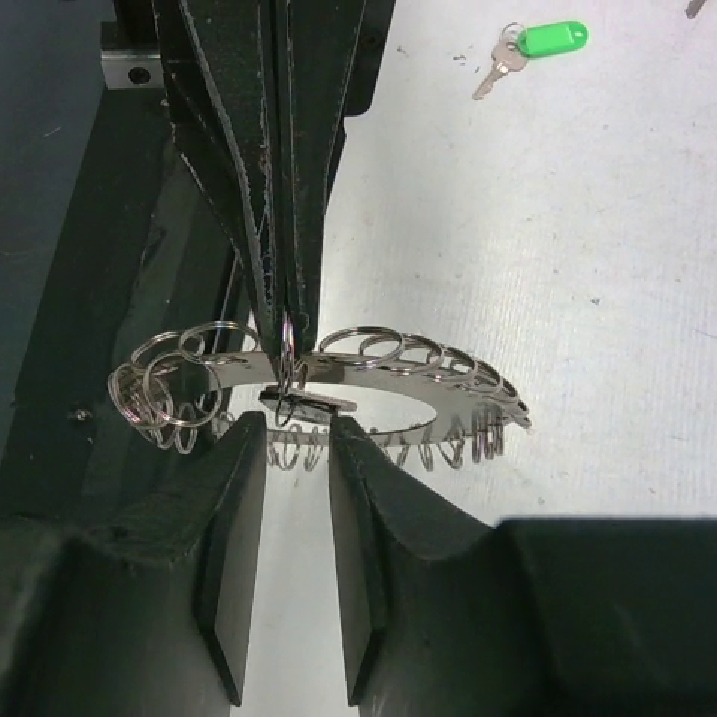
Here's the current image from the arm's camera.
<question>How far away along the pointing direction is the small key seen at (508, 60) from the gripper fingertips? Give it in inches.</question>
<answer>13.6 inches</answer>
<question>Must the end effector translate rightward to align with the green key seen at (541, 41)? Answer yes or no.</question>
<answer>yes</answer>
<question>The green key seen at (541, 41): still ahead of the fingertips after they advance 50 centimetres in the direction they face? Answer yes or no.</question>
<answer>no</answer>
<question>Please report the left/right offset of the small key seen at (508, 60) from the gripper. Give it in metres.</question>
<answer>0.146 metres to the right</answer>
